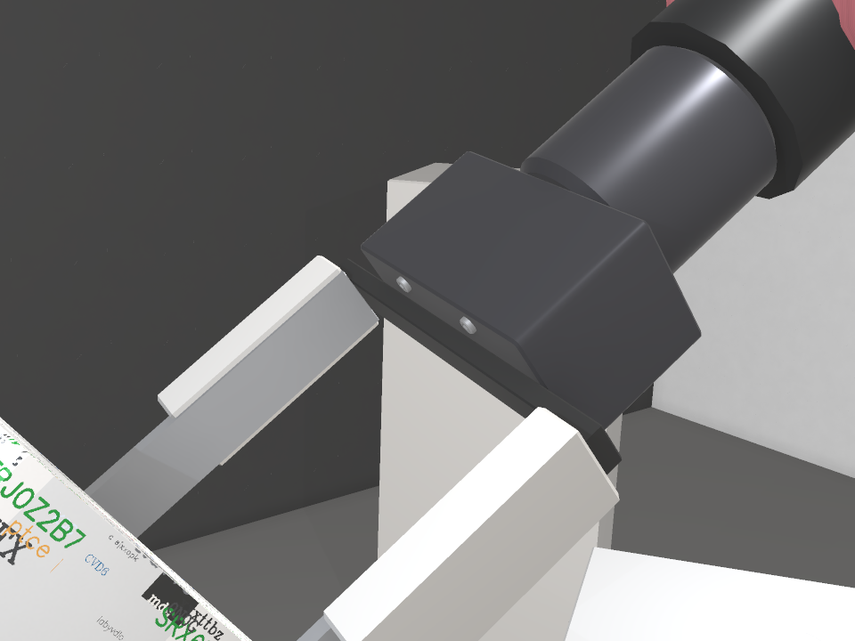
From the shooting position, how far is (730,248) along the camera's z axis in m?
3.98

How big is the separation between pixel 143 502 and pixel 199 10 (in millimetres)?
2620

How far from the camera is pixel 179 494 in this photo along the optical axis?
333 mm

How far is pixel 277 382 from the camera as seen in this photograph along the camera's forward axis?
33.7 cm

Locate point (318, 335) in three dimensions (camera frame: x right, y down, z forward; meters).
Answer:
(-0.034, 0.005, 0.338)

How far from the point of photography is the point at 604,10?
3.70m

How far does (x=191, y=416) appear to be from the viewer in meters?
0.33

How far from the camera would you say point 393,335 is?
7.681 feet

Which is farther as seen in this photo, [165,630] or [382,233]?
[382,233]

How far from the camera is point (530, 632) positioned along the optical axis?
2418mm

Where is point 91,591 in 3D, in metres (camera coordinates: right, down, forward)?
(-0.067, 0.054, 0.217)

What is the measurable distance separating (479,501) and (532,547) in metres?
0.02

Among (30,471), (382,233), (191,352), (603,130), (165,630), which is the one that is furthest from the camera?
(191,352)

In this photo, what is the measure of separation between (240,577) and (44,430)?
2.098 ft

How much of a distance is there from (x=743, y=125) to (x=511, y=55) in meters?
3.28

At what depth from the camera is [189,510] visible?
3.07 m

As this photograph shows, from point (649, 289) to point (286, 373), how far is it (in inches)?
4.79

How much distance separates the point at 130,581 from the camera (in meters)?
0.22

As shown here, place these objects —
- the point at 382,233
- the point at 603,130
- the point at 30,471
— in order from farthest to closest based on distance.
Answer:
the point at 382,233 > the point at 603,130 > the point at 30,471

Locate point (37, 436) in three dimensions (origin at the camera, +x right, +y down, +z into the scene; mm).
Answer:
(-981, 293, 2732)

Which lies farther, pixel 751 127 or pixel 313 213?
pixel 313 213
